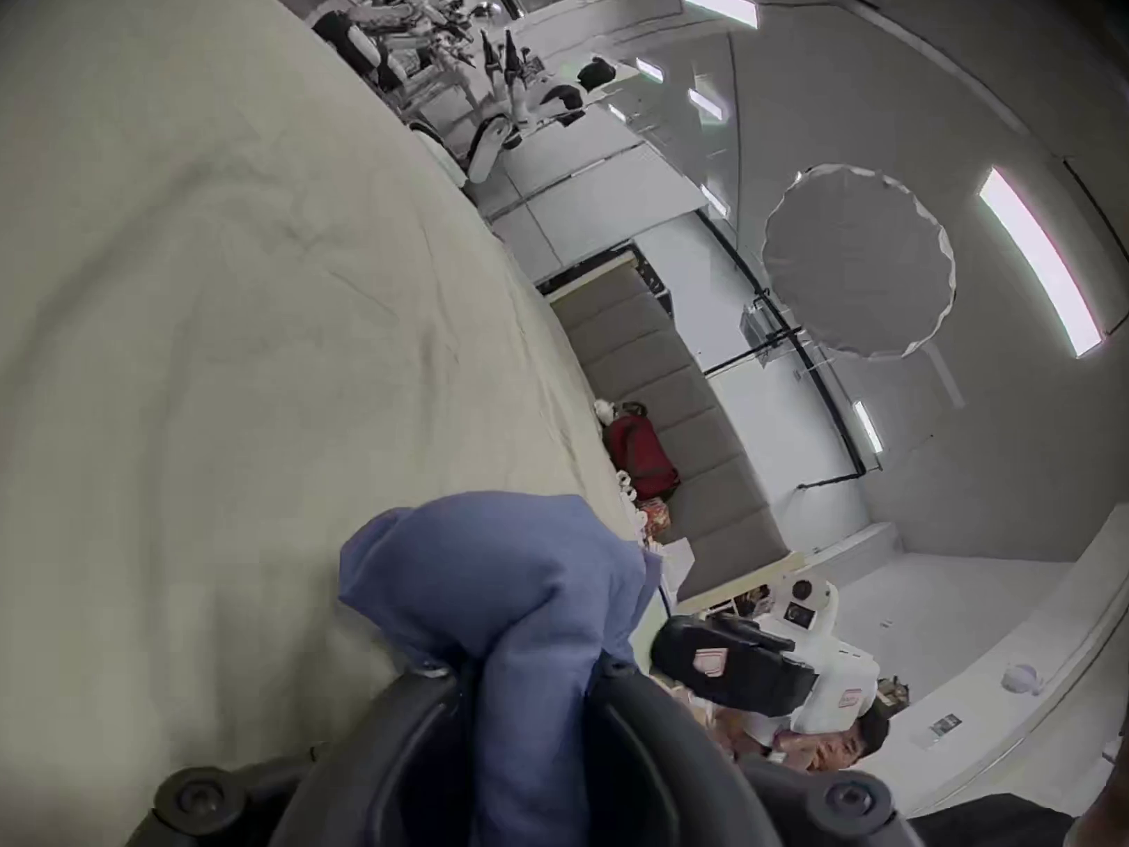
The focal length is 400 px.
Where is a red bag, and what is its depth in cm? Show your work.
Location: (635, 449)
Edges: (618, 417), (662, 499)
Span in the image = √((662 − 618)² + (499 − 417)²) = 93 px
True span ≈ 25.0 cm
Depth = focal length × true span / span in the image = 400 × 25.0 / 93 = 107.5 cm
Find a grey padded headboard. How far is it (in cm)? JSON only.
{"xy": [631, 352], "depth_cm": 121.1}
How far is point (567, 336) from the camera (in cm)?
132.4
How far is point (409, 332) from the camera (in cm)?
25.4
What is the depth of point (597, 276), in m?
1.32
